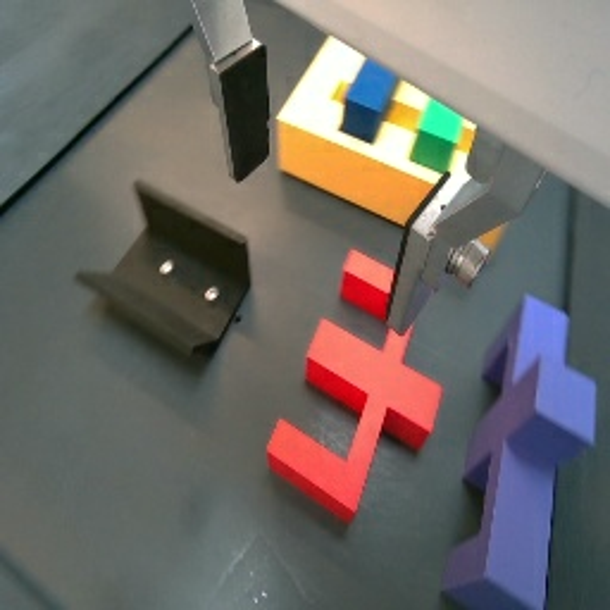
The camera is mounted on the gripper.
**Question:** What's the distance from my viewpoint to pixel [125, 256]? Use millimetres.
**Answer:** 357mm

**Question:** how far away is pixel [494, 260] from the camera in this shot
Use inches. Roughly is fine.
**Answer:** 15in

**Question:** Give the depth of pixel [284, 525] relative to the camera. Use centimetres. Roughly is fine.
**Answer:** 27cm

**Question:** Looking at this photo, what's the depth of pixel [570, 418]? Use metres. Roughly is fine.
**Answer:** 0.20m

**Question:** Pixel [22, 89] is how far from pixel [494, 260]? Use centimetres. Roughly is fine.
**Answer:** 52cm

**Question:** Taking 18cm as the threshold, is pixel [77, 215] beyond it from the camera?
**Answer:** Yes

